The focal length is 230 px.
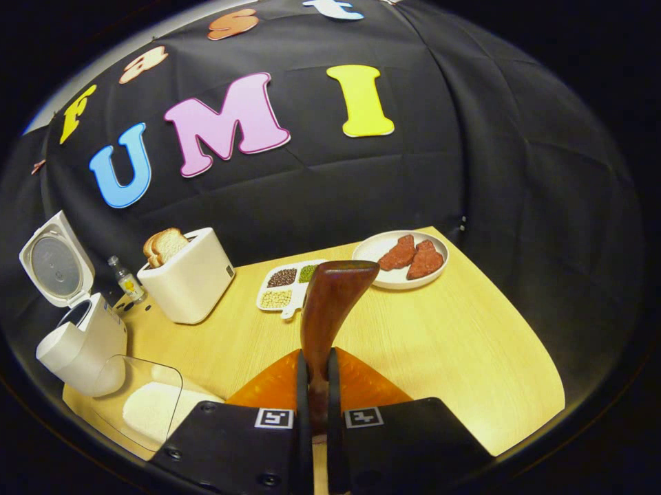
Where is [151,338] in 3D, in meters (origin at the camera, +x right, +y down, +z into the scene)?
(-0.422, 0.245, 0.344)

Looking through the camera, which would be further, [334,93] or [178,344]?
[334,93]

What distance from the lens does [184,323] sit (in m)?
0.389

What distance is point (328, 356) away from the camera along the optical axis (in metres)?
0.111

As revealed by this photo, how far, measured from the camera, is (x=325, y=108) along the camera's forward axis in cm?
48.7

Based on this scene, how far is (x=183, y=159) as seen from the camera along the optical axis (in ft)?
1.634

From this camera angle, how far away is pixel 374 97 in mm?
480

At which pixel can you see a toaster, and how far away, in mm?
(187, 274), 371 mm

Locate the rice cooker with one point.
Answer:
[81,340]

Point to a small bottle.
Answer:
[126, 278]

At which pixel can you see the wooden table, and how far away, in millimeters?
(466, 344), 230 millimeters

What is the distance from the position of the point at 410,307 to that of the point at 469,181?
589 mm

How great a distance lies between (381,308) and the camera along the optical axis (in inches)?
13.50

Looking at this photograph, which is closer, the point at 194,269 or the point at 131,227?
the point at 194,269

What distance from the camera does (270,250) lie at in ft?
2.205

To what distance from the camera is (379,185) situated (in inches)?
24.16

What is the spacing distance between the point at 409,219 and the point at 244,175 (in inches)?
20.84

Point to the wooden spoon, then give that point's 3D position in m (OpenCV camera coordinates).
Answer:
[332, 295], at (0.001, 0.024, 0.093)

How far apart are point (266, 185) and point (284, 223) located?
0.140 metres

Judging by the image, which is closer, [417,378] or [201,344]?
[417,378]

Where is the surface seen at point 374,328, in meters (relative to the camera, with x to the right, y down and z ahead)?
(0.067, 0.138, 0.305)

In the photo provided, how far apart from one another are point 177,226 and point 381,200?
2.157ft
